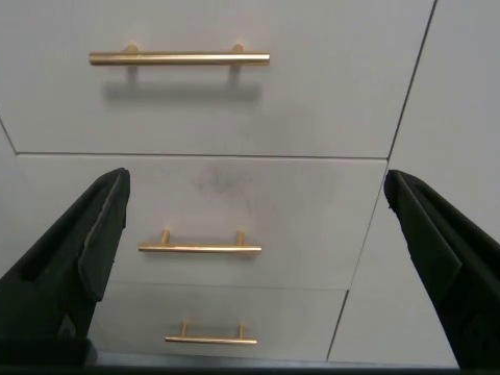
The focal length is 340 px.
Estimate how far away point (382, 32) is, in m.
0.273
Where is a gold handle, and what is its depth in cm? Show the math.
Location: (234, 57)
Edges: (89, 54), (269, 54)
Size in the image = 269 - 89 = 180 px
True size ≈ 14.1 cm
Depth = focal length * true size / size in the image = 340 * 14.1 / 180 = 26.6 cm
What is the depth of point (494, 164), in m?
0.352
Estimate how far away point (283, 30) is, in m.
0.275
